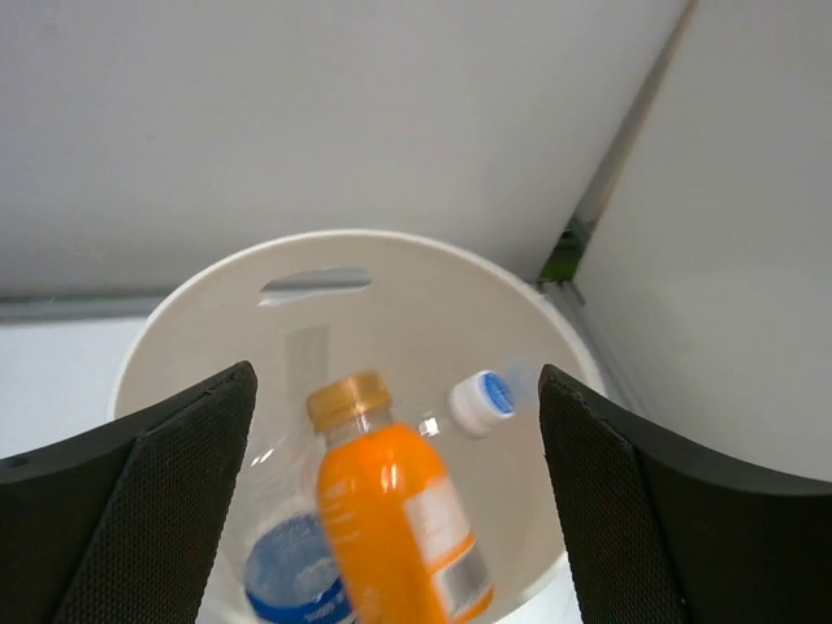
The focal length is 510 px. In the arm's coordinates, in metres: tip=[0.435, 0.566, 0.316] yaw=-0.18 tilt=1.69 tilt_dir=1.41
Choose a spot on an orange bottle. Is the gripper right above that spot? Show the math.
Orange bottle: pixel (408, 558)
Going straight down, the gripper lands at: (368, 513)
Gap right in the image ≈ 0.018 m
Gap up in the image ≈ -0.016 m
Image right, in the arm's axes = (cos(yaw), sin(yaw)) = (cos(-0.18), sin(-0.18)) = (0.984, -0.179)
Image up, in the arm's axes = (-sin(yaw), cos(yaw)) = (0.179, 0.984)
Move = gap right · image right + gap up · image up = 0.018 · (0.984, -0.179) + (-0.016) · (0.179, 0.984) = (0.015, -0.019) m
Goal = tip + move = (0.435, 0.566) + (0.015, -0.019) = (0.450, 0.547) m
Distance to move = √(0.015² + (-0.019)²) = 0.024 m
Lined up (within 0.02 m)? 0.024 ≥ 0.02, so no
